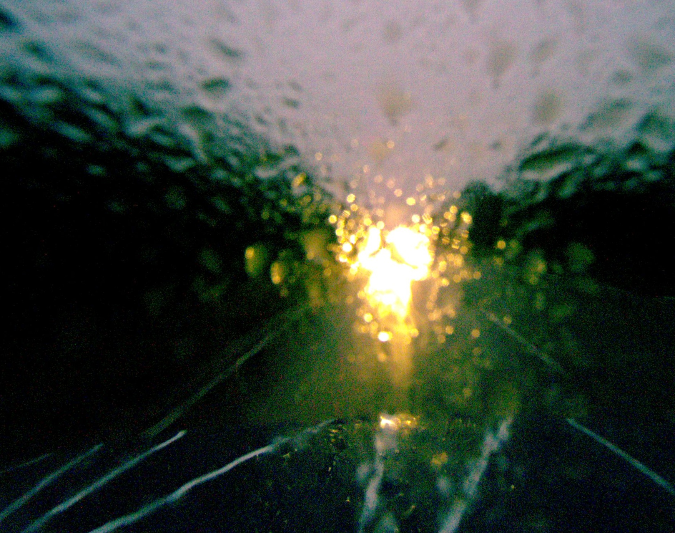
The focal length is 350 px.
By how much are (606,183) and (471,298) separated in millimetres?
12113

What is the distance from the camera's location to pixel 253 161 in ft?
83.6

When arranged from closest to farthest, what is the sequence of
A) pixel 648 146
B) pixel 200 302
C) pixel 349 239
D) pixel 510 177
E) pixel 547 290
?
pixel 547 290 → pixel 200 302 → pixel 648 146 → pixel 510 177 → pixel 349 239

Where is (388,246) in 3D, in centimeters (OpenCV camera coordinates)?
(410, -155, 2743)

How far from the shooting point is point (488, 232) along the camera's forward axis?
36263mm

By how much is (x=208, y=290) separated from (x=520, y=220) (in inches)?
905

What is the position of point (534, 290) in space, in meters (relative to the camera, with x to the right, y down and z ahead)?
(5.67, 0.73, 9.45)

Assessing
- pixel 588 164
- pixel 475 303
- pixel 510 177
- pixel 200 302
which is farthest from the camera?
pixel 510 177

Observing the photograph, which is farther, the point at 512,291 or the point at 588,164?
the point at 588,164

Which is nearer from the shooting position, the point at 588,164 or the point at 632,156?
the point at 632,156

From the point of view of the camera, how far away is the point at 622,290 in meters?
8.29

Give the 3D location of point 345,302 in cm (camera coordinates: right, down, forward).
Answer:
(26, 96, 940)

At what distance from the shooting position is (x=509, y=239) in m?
28.8

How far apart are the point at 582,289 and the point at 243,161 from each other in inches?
861

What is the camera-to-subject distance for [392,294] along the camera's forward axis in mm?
10115

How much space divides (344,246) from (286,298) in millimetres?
39760

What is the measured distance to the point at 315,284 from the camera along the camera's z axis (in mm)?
12496

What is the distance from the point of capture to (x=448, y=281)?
12.3 meters

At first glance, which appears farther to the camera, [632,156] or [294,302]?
[632,156]

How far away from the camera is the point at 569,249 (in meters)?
18.3

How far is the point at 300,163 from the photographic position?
116 ft

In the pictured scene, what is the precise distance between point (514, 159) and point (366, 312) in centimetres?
2528

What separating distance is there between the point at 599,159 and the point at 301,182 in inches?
999
